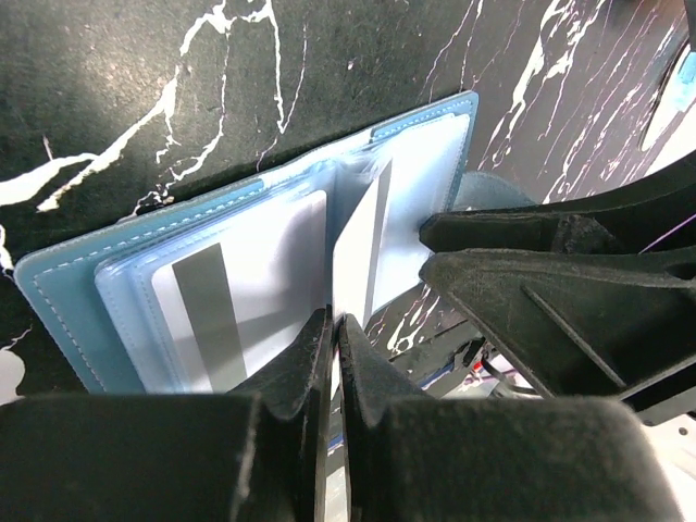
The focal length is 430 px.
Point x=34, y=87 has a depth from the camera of 7.1 cm.
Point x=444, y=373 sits 40.8 cm from the camera.
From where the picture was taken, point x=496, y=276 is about 15.2 cm away.
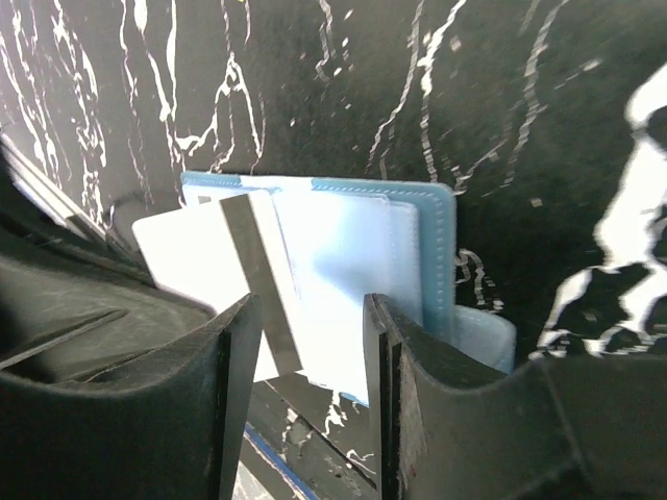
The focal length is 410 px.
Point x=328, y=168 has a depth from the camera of 15.2 cm.
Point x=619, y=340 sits 10.6 cm from the camera.
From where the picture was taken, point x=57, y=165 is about 37.2 cm away.
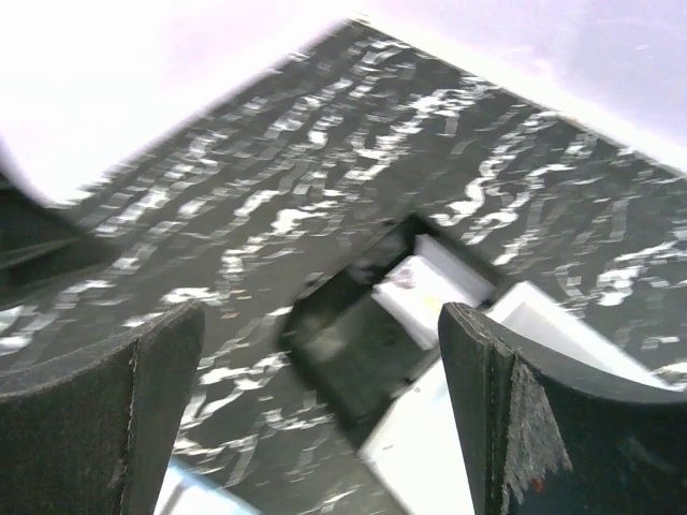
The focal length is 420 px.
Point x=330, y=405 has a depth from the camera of 38.0 cm.
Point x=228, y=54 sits 63.2 cm from the camera.
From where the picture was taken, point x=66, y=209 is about 55.9 cm away.
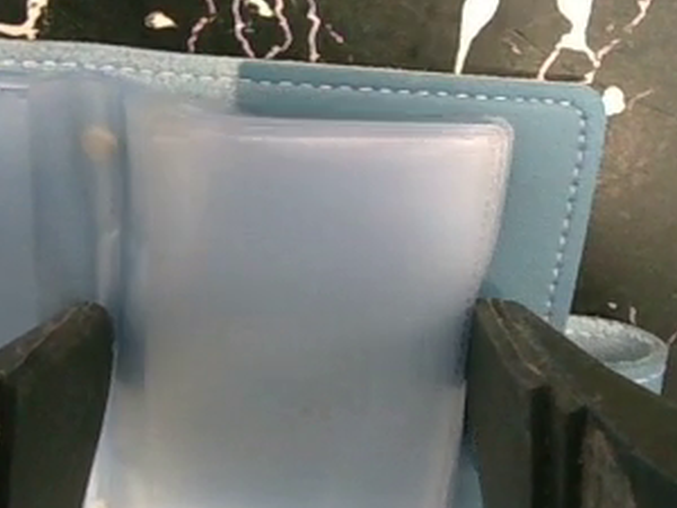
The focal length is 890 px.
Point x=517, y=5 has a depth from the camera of 13.4 cm.
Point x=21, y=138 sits 13.4 cm from the camera.
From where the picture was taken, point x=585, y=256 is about 15.3 cm away.
